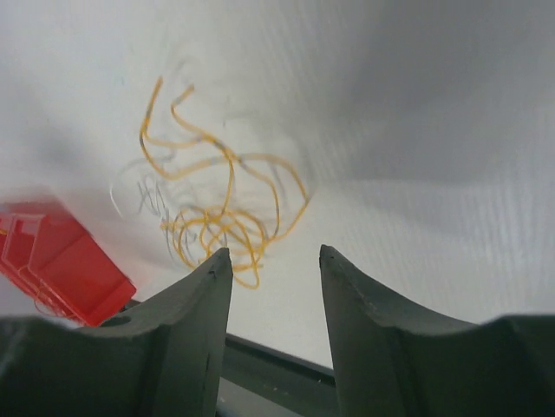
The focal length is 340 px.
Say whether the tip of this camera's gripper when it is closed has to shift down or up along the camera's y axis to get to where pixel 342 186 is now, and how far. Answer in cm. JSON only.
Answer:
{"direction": "up", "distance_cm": 3.1}

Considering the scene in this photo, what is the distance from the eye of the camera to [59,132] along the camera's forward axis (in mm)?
304

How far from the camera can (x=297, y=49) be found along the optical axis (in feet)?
0.457

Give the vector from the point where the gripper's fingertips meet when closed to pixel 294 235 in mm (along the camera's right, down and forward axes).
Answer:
(12, -3, 73)

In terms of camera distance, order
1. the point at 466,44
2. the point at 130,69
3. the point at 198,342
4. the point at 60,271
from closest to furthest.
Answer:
the point at 198,342 < the point at 466,44 < the point at 130,69 < the point at 60,271

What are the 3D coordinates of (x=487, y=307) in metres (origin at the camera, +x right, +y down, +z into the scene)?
(0.110, 0.049, 0.176)

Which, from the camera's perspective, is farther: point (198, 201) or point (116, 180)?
point (116, 180)

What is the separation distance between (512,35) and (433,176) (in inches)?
2.28

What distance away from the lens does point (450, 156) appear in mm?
135

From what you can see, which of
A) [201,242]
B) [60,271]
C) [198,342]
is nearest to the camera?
[198,342]

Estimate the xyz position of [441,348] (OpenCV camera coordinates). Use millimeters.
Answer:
(22, 18, 45)

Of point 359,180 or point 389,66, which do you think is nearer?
point 389,66

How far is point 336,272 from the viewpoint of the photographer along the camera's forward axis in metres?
0.111

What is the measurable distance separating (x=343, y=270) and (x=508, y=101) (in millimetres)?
80

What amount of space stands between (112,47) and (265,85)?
0.106m

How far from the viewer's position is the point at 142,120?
0.227 metres

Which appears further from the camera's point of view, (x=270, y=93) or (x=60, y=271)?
(x=60, y=271)

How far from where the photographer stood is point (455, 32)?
0.108 m

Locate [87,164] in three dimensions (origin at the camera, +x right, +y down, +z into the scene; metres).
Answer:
(-0.182, -0.046, 0.319)

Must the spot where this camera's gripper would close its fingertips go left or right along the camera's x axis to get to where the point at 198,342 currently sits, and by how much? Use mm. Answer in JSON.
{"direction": "left", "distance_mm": 19}

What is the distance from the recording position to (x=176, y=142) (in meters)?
0.223

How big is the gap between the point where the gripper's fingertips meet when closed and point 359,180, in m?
0.056

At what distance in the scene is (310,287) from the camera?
0.254 m

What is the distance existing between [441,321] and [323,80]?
0.109 m

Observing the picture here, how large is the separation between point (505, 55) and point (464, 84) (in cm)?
1.4

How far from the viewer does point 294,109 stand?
0.522 feet

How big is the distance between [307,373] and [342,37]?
34.6 cm
